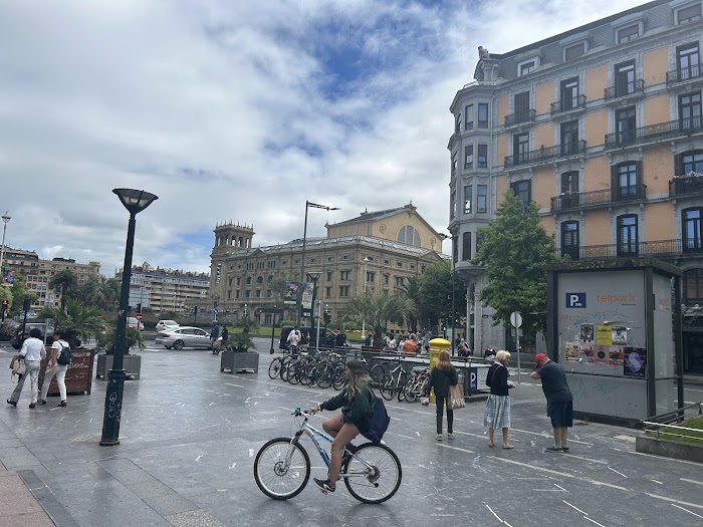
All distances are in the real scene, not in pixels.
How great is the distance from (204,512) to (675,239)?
33.7 m

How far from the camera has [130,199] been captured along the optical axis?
28.9 ft

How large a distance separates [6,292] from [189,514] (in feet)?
166

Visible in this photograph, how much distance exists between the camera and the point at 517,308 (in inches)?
1125

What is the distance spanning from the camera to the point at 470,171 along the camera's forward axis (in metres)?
40.2

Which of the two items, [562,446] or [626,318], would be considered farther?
[626,318]

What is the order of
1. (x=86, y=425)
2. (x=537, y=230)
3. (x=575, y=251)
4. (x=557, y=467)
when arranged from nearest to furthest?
(x=557, y=467) < (x=86, y=425) < (x=537, y=230) < (x=575, y=251)

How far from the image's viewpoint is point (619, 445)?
9.85m

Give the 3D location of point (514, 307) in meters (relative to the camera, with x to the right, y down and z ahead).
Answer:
(8.85, 2.40, 28.59)

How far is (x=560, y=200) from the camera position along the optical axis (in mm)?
36625

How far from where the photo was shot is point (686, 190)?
3155 cm

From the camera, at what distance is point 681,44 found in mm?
32344

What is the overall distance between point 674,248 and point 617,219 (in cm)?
389

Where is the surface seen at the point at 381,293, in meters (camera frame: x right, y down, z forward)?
(3.14, 3.19, 55.84)

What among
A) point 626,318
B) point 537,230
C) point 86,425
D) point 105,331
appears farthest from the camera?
point 537,230

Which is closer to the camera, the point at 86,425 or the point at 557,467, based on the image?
the point at 557,467

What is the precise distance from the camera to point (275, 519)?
5.44 metres

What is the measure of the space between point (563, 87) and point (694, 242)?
549 inches

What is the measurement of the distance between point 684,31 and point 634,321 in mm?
29185

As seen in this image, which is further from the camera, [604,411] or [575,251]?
[575,251]

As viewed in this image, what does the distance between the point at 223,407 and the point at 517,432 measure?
6.69 m

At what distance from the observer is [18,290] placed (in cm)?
5775

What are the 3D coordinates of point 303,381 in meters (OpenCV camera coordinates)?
(-1.65, 4.10, 18.22)
